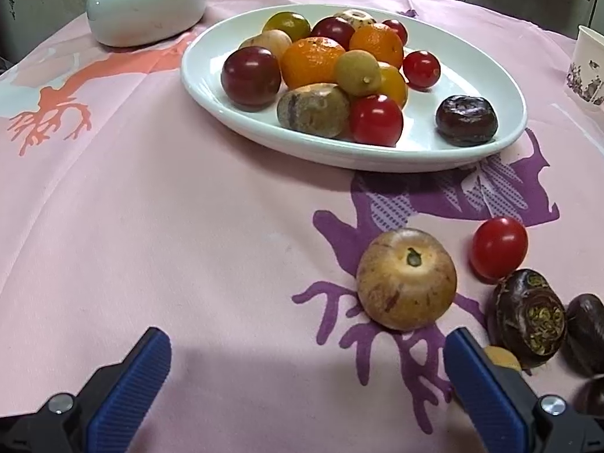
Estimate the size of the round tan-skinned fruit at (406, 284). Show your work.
Actual size: about 3.9 cm
Endpoints: (393, 230), (418, 328)
Size in the image = sqrt((418 - 393)^2 + (328 - 230)^2) = 101 px
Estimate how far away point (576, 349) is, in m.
0.120
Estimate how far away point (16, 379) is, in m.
0.107
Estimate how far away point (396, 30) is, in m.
0.290
